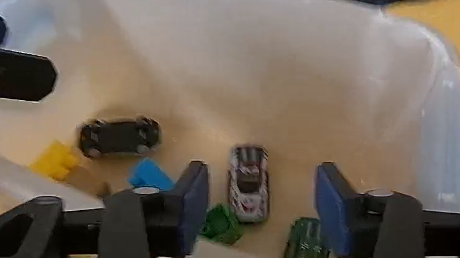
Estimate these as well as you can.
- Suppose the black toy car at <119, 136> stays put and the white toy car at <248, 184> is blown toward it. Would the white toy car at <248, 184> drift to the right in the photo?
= no
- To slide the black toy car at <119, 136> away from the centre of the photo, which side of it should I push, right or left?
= right
